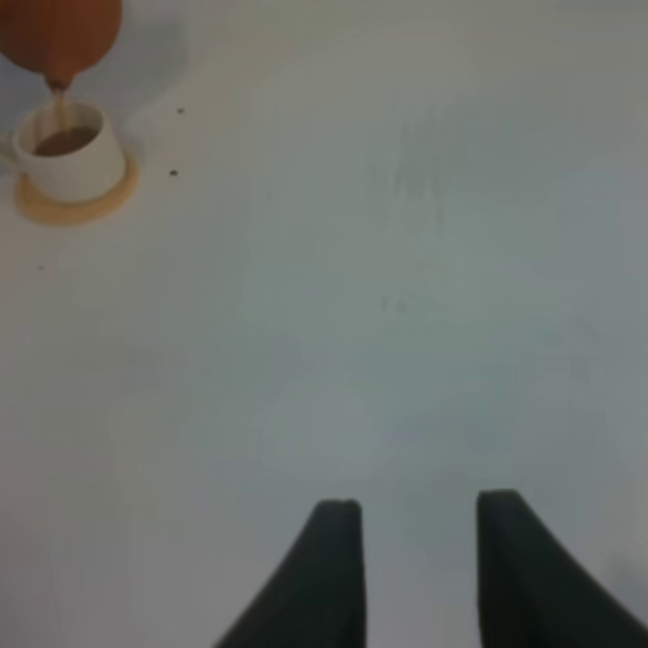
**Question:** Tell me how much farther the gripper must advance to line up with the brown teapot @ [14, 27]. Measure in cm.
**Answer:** Approx. 37.4 cm.

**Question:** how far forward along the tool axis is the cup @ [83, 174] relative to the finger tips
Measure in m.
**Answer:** Roughly 0.382 m ahead of the tips.

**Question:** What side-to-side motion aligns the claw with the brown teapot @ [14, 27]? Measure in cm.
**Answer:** Roughly 20.0 cm left.

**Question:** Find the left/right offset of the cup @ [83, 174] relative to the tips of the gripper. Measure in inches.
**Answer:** Probably 7.0 in left.

